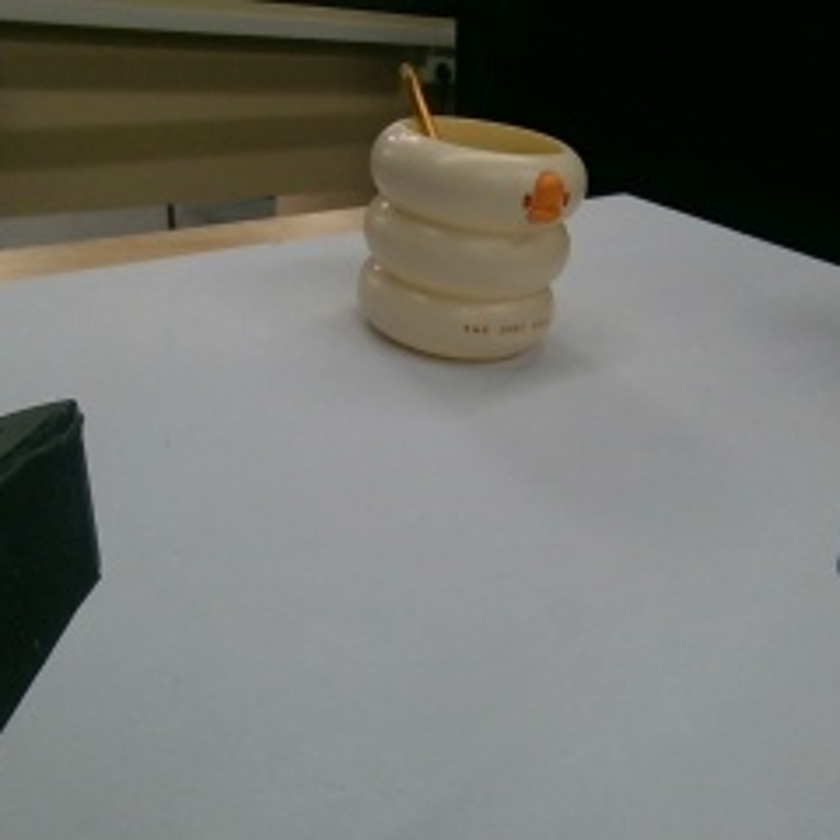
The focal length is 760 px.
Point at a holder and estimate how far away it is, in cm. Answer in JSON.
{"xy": [470, 239], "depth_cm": 34.3}
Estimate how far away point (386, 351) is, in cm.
37.6
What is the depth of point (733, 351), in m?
0.43
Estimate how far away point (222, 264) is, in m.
0.45
